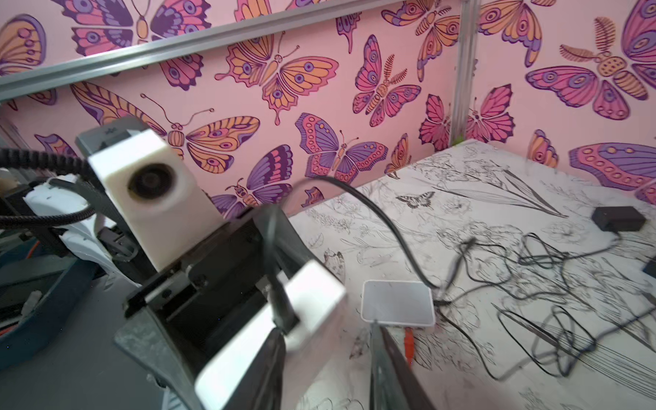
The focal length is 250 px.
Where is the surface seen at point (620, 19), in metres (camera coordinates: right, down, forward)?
(0.499, -0.296, 0.417)

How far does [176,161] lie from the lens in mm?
124

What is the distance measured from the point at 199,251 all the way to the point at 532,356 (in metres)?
0.394

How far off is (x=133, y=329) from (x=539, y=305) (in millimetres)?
461

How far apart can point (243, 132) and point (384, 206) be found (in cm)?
36.9

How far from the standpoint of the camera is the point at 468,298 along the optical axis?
379 millimetres

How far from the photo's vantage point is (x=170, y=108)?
50.6cm

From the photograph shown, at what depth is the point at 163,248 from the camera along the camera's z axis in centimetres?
15.6

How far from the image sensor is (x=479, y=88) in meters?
0.695

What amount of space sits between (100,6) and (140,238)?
19.89 inches

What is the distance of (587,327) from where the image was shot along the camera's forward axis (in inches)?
12.56

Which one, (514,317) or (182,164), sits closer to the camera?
(182,164)

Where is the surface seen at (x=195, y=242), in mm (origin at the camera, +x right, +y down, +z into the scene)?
(-92, 24, 173)

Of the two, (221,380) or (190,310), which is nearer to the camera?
(221,380)

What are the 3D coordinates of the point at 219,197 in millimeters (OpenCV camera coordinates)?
(-273, -19, 626)

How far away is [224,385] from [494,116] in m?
0.826

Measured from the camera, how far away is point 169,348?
0.386 feet

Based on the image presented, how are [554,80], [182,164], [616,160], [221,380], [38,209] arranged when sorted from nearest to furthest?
[221,380] < [182,164] < [38,209] < [616,160] < [554,80]

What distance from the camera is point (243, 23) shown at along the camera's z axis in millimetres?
464

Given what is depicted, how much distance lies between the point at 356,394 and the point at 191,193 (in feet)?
1.014

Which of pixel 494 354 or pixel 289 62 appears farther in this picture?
pixel 289 62

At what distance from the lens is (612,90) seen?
454 mm

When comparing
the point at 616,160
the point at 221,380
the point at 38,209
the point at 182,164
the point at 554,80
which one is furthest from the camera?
the point at 554,80
